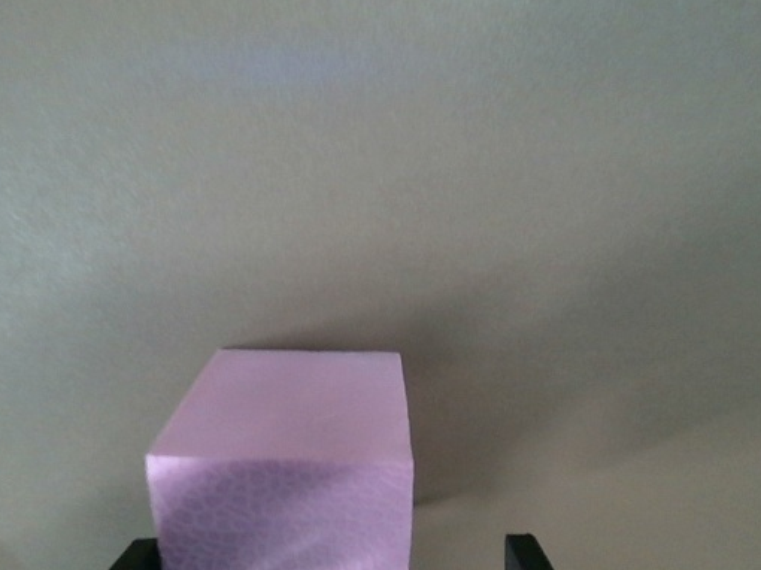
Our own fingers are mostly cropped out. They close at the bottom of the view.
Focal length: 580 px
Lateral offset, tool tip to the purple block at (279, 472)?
1.0 centimetres to the left
